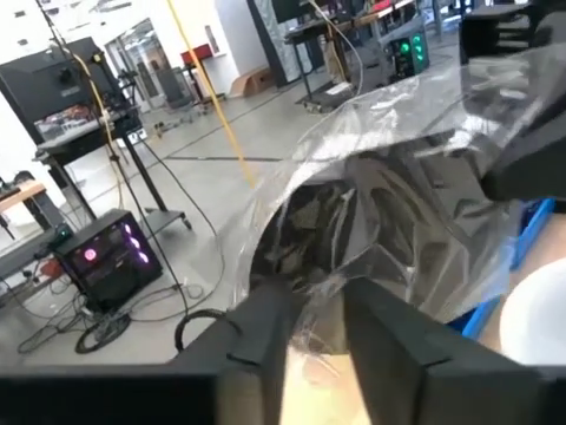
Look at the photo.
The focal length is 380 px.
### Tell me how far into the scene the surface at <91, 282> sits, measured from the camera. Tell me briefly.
2.20m from the camera.

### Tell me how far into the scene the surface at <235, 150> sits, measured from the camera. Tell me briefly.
4.23m from the camera.

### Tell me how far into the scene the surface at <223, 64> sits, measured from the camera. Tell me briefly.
6.27m from the camera.

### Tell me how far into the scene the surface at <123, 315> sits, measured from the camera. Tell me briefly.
2.17m from the camera.

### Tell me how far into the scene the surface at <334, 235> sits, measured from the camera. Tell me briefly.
0.11m from the camera.

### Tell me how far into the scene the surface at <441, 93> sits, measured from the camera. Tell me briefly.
0.13m from the camera.

